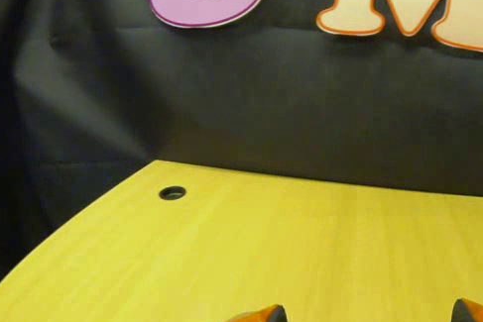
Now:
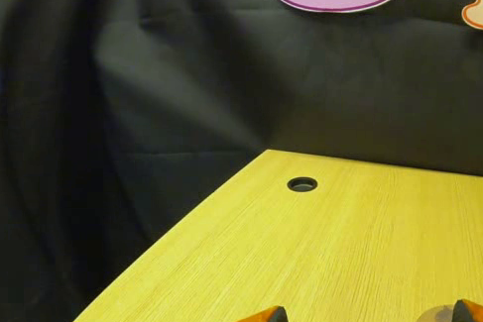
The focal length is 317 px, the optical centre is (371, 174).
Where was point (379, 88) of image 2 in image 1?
[241, 99]
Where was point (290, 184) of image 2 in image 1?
[162, 193]
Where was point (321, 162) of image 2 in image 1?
[197, 172]
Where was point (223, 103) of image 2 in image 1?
[113, 117]
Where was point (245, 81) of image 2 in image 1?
[130, 96]
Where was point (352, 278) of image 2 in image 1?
[181, 281]
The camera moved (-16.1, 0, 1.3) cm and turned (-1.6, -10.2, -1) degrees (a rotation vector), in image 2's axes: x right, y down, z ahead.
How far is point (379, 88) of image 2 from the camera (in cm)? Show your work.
Match in image 1: (241, 99)
Lens distortion: too large to triangulate
Estimated depth ~ 58.8 cm
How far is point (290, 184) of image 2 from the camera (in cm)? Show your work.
Match in image 1: (162, 193)
Lens distortion: too large to triangulate
Estimated depth ~ 56.4 cm
